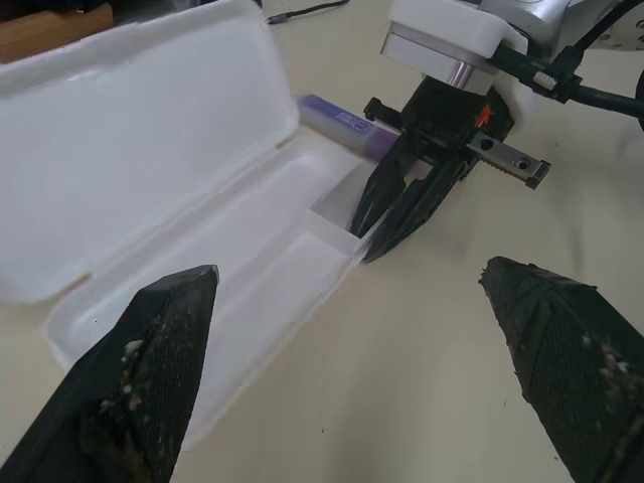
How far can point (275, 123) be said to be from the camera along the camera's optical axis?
0.30 meters

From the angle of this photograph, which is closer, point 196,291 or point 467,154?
point 196,291

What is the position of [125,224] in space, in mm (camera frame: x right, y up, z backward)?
(-113, 10, -227)

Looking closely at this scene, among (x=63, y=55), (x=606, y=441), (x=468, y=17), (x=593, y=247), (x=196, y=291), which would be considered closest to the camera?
(x=606, y=441)

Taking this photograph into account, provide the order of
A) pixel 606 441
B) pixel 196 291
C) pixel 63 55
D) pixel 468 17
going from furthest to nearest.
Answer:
pixel 63 55
pixel 468 17
pixel 196 291
pixel 606 441

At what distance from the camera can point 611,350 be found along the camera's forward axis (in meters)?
0.06

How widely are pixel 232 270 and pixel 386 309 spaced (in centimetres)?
8.6

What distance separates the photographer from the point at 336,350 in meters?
0.19

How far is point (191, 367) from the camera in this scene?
8.1cm

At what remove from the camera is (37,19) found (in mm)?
365

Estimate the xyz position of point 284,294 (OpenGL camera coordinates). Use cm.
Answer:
(-2.0, -2.7, -21.2)

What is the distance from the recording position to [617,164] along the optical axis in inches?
12.13

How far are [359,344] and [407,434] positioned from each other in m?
0.04

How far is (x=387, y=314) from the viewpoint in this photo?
0.21 m

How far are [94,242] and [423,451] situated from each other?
197 mm

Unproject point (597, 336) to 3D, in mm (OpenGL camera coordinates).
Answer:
(45, -15, -64)

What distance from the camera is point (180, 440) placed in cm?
7.5

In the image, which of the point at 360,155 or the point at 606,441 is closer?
the point at 606,441

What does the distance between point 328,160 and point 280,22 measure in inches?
10.72

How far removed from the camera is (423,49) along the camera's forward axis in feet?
0.53

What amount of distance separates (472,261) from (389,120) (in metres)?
0.10

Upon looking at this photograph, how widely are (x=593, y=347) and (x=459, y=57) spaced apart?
0.13 meters

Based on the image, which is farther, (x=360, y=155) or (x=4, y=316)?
(x=360, y=155)
